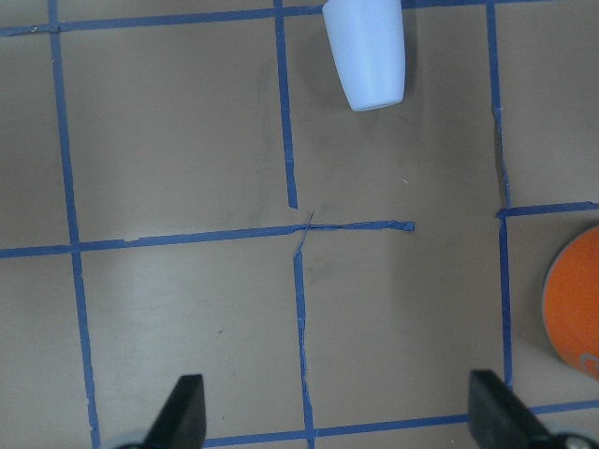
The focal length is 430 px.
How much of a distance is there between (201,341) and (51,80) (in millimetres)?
330

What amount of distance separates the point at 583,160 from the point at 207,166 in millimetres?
427

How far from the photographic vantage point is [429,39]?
484 millimetres

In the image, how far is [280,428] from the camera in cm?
49.9

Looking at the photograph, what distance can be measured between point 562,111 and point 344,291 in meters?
0.32

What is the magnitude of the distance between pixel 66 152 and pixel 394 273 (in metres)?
0.39

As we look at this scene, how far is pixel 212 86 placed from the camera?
476 mm

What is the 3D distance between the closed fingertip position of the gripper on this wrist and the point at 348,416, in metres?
0.38

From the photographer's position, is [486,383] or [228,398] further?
[228,398]

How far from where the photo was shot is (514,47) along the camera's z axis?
48.6 centimetres

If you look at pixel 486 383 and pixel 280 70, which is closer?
pixel 486 383

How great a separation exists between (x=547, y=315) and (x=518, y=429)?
43.6cm

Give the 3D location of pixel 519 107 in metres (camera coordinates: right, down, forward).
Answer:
(0.247, -0.134, 0.490)

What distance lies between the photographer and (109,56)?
470mm

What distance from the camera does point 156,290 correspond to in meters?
0.48

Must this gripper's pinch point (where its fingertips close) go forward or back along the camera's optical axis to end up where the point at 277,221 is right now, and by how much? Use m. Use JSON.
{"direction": "forward", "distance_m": 0.326}

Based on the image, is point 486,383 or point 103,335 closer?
point 486,383

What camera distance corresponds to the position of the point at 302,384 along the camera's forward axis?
0.50 metres

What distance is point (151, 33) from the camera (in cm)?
47.1

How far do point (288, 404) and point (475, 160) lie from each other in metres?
0.35

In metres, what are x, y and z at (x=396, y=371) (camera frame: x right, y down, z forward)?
(0.110, 0.168, 0.500)

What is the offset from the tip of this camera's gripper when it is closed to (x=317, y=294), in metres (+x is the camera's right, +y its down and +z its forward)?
(0.007, 0.019, 0.332)

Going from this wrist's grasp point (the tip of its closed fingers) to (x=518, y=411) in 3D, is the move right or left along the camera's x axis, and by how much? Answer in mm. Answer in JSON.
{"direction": "right", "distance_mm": 46}

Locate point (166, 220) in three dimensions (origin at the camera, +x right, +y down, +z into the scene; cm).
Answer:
(-14.9, -0.6, 48.2)

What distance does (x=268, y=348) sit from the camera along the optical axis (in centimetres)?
49.3
